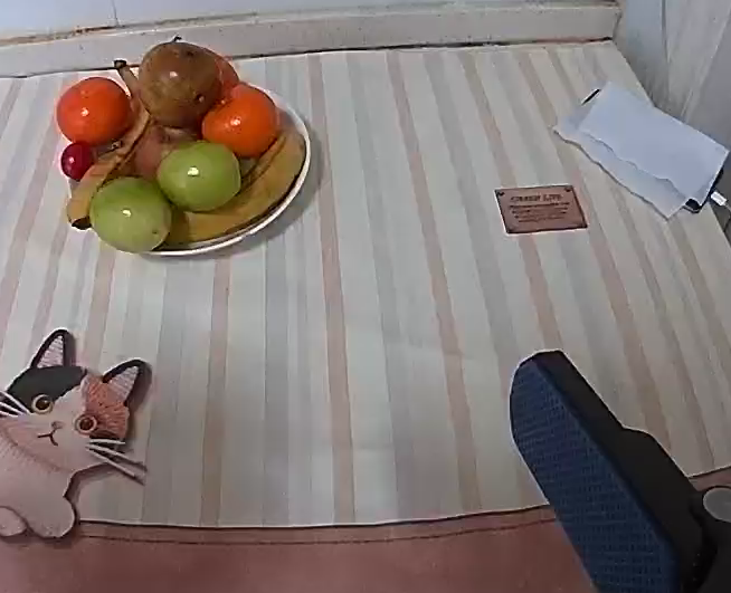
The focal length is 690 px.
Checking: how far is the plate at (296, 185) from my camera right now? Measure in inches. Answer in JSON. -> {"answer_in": 21.6}
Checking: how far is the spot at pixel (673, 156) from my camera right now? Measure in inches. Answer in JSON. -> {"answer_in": 23.8}
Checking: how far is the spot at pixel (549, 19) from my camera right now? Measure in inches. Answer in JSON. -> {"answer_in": 27.8}
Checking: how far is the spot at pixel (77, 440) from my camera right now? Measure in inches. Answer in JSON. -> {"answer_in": 17.7}
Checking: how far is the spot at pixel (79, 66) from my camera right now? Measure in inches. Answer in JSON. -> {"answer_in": 26.5}
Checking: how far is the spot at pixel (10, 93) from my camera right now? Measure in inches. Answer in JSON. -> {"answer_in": 25.8}
